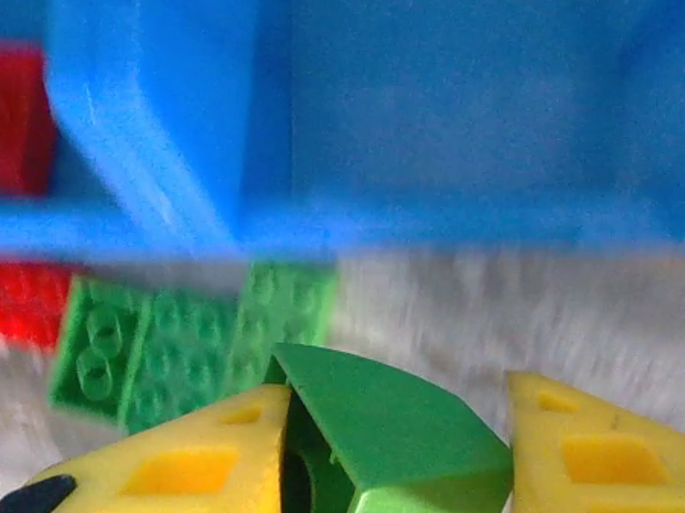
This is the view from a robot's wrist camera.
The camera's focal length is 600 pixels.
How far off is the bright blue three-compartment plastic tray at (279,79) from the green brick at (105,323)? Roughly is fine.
114 mm
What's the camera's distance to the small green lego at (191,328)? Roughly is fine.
219 mm
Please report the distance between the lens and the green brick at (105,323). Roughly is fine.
225 mm
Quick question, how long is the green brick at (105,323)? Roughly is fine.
49 mm
